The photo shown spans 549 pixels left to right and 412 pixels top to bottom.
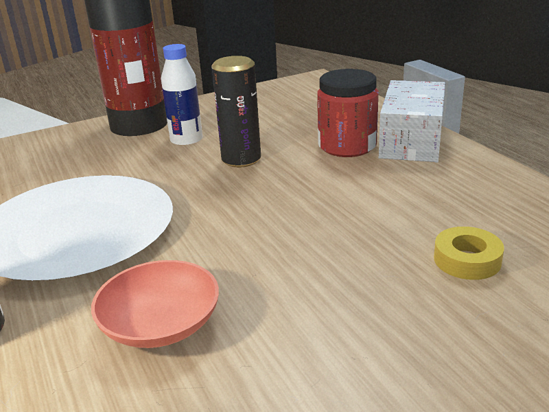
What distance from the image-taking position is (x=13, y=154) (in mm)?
875

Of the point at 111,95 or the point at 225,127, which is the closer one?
the point at 225,127

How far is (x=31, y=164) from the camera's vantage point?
84.3cm

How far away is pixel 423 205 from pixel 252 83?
0.830ft

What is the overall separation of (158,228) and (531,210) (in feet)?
1.327

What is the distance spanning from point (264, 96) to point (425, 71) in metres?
1.457

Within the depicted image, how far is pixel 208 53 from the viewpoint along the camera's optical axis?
254.0cm

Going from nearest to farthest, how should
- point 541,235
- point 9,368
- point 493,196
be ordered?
point 9,368
point 541,235
point 493,196

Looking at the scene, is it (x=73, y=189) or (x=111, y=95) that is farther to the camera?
(x=111, y=95)

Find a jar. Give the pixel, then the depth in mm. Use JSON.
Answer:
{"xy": [347, 112], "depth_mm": 774}

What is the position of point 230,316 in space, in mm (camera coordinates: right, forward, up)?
(-39, 544, -98)

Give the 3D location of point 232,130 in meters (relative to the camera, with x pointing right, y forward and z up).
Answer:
(-0.052, 0.771, 0.095)

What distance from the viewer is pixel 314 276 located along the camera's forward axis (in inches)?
23.19

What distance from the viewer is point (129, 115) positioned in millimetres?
895

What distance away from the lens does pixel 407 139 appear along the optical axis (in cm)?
77.9

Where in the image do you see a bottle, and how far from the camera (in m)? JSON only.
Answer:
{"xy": [180, 97], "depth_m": 0.839}

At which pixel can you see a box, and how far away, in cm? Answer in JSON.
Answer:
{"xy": [412, 121], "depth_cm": 76.5}

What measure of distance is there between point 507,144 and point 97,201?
2016 millimetres

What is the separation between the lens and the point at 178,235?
0.666 meters

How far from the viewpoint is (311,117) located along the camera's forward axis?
3.074 ft
